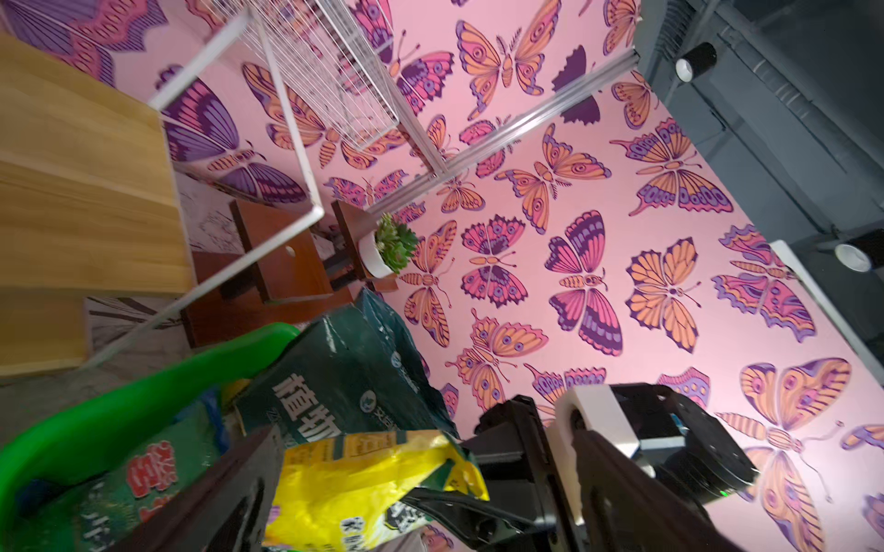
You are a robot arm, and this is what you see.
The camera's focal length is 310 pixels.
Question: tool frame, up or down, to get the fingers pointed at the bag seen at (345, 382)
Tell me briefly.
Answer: The gripper should go down.

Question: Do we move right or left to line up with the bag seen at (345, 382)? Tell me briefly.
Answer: From what I can see, left.

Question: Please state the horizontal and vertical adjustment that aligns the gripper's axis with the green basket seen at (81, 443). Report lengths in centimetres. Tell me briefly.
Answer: You'd move 32.9 centimetres left and 18.2 centimetres down.

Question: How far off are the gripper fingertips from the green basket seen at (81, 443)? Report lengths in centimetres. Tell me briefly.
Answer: 39.8 centimetres from the fingertips.

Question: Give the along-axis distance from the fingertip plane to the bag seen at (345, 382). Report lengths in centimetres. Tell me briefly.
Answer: 15.0 centimetres.

